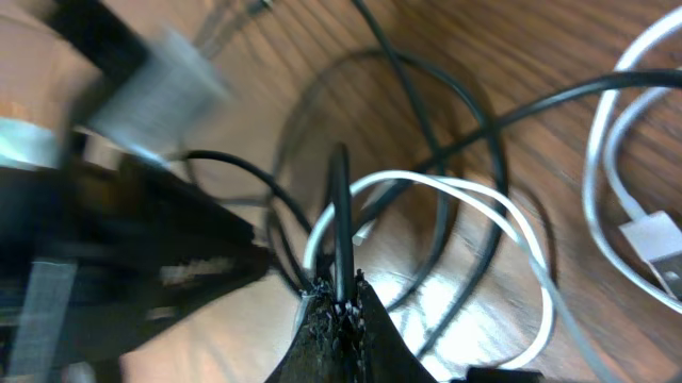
How much farther pixel (334, 95) is than pixel (556, 312) from the camera: 8.2 centimeters.
From where the picture was taken, pixel (452, 301) is about 15.9 centimeters away.
Pixel (305, 31) sits 23.5 centimeters from the camera.
From the camera's viewpoint, the farther of pixel (416, 135) and pixel (620, 310) is pixel (416, 135).
